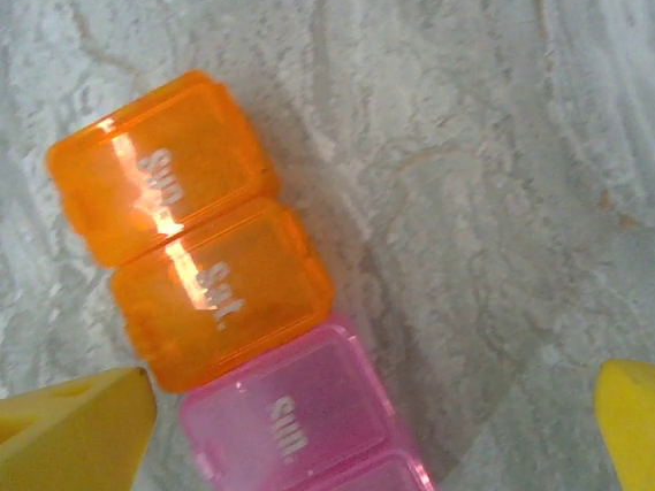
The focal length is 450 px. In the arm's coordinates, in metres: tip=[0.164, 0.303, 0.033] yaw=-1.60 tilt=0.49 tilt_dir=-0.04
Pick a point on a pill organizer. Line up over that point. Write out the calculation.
Pill organizer: pixel (301, 419)
Spot straight below the gripper: (375, 385)
Error right in the image: about -0.015 m
Error up in the image: about -0.006 m
Image right, in the arm's axes = (cos(yaw), sin(yaw)) = (cos(-1.60), sin(-1.60)) = (-0.029, -1.000)
Image up, in the arm's axes = (-sin(yaw), cos(yaw)) = (1.000, -0.029)
Move = error right * image right + error up * image up = -0.015 * (-0.029, -1.000) + (-0.006) * (1.000, -0.029) = (-0.006, 0.015) m
Target = tip + move = (0.164, 0.303) + (-0.006, 0.015) = (0.158, 0.318) m
Distance to move = sqrt((-0.006)^2 + 0.015^2) = 0.016 m
Already lined up (within 0.02 m)? 0.016 < 0.02, so yes
